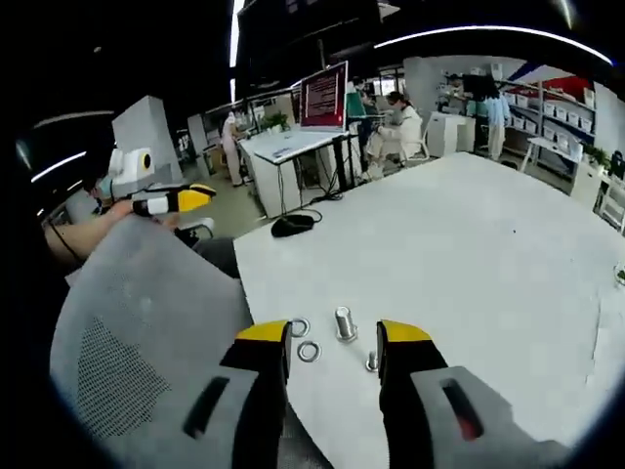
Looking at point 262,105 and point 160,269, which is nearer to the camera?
point 160,269

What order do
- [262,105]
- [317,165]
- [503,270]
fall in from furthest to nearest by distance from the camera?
[262,105] > [317,165] > [503,270]

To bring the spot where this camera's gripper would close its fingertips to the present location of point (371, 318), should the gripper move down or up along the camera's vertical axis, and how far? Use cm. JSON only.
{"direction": "down", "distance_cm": 7.9}

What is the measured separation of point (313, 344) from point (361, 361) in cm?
7.5

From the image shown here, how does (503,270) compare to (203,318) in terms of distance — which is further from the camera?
(503,270)

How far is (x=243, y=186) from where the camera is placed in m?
3.448

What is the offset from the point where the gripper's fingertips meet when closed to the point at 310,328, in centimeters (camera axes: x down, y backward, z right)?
(9.7, -17.0, -4.0)

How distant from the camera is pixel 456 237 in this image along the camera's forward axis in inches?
15.72

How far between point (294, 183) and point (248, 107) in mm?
3542

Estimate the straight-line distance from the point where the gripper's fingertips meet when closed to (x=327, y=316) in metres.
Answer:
0.202

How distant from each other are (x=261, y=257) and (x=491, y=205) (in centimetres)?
66.3

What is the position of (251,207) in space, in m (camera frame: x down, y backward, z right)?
(-0.316, -2.593, -1.016)

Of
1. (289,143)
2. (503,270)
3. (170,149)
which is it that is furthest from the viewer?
(170,149)

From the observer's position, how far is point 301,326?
30.2 centimetres

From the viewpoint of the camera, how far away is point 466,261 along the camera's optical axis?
33.9cm

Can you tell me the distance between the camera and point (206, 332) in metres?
0.225

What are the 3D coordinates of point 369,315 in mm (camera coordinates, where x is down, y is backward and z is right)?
(131, -300, 65)

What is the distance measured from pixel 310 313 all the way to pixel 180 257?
0.779 ft

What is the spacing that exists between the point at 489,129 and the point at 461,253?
4.160 metres

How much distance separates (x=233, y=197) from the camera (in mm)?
3059

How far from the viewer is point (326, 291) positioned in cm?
35.5

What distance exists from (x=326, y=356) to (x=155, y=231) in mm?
326

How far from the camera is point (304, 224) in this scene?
51.8 centimetres

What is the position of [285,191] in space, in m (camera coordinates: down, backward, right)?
(-0.436, -2.166, -0.458)

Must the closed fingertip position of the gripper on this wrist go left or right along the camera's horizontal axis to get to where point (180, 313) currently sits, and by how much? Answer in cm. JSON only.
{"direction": "left", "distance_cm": 20.3}

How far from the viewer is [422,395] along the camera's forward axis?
4.5 centimetres

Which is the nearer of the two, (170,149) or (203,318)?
(203,318)
